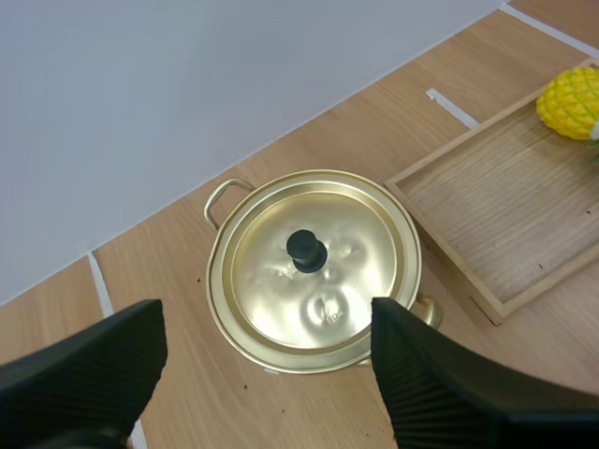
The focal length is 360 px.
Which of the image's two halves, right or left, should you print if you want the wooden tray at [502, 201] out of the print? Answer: left
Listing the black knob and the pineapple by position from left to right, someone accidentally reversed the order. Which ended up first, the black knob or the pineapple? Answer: the pineapple
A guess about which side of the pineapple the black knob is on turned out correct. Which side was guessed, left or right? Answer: left
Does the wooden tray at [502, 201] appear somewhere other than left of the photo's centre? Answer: yes
